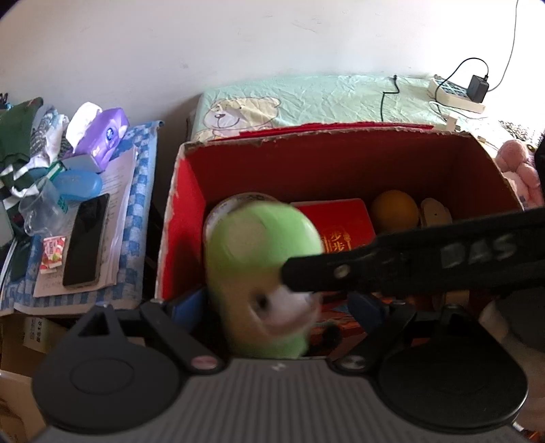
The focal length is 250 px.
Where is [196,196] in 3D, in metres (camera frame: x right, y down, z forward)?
(-0.077, -0.027, 0.221)

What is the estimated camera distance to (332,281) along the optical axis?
10.2 centimetres

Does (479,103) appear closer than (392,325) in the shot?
No

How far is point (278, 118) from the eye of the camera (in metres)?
0.43

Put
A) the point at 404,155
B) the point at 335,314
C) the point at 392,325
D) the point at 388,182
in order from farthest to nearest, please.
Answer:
the point at 388,182 → the point at 404,155 → the point at 335,314 → the point at 392,325

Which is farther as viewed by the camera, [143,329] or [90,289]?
[90,289]

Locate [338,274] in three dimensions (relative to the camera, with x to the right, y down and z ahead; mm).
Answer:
(23, 19, 100)

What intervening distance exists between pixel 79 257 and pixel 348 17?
71.2 centimetres

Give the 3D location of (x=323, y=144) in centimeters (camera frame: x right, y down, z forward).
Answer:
(3.7, -7.1, 20.9)

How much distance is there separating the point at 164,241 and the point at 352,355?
12.4 cm

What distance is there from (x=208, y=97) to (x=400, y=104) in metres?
0.43

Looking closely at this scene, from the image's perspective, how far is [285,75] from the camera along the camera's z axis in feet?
1.77

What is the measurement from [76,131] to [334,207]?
19.29 inches

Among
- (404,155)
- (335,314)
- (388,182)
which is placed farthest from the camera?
(388,182)

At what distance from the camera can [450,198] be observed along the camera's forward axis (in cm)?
25.6

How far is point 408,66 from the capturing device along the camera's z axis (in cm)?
53.9

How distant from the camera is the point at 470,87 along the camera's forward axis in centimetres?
43.6

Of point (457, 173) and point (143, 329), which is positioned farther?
point (457, 173)

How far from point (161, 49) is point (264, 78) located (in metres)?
0.26

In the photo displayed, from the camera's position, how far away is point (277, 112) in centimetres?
44.6

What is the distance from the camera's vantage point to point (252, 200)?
0.25 m

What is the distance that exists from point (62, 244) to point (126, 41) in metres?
0.45

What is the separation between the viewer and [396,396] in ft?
0.15
